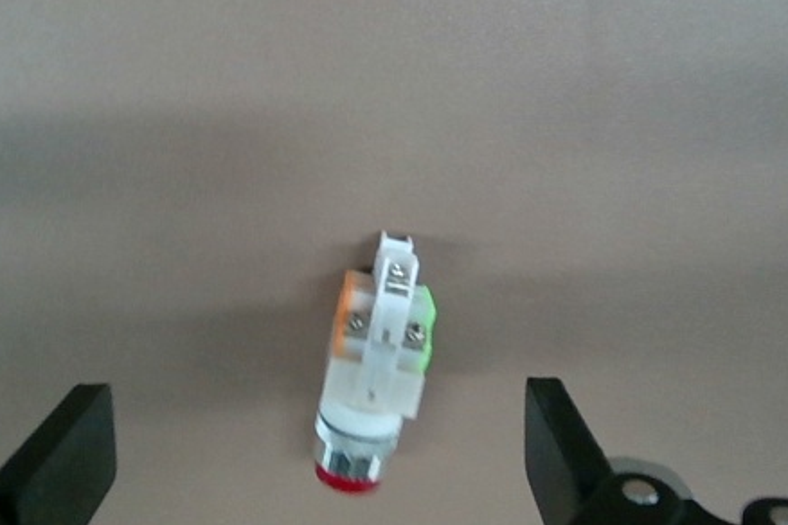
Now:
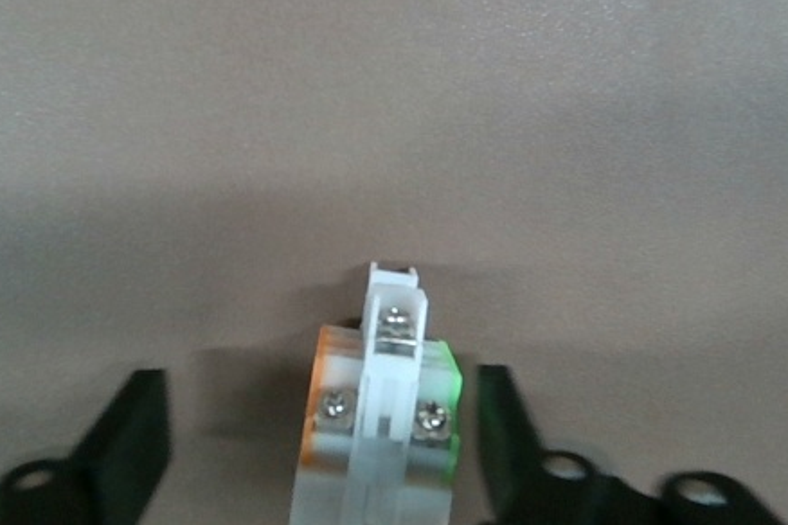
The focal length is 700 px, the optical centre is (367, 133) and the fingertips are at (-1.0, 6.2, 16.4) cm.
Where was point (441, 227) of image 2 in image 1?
[431, 207]
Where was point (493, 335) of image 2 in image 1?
[459, 284]
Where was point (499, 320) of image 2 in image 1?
[464, 275]
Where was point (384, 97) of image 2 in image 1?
[399, 119]
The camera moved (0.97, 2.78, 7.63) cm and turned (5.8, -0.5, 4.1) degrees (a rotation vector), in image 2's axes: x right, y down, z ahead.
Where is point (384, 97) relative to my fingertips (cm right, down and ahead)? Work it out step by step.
In image 1: (399, 119)
Lens distortion: small
Corrected for the turn = (399, 119) rotated by (-5.8, 0.5, -4.1) degrees = (407, 187)
Parallax in y = 187 - 97 = 90 px
Pixels from centre = 187 - 133 = 54 px
Depth = (focal length * move down - pixels from centre * move ahead) / parallax = (700 * 2.78 - 54 * 7.63) / 90 = (1946 - 412.02) / 90 = 1533.98 / 90 = 17.0 cm
Right of the camera = (x - centre x) * depth / focal length = (384 - 367) * 17.0 / 700 = 0.4 cm
Down from the camera = (y - centre y) * depth / focal length = (97 - 133) * 17.0 / 700 = -0.9 cm
Offset = (right, down, depth) - fingertips = (0.4, -0.9, 17.0) - (-1.0, 6.2, 16.4) = (1.4, -7.1, 0.6) cm
Between the fingers? no
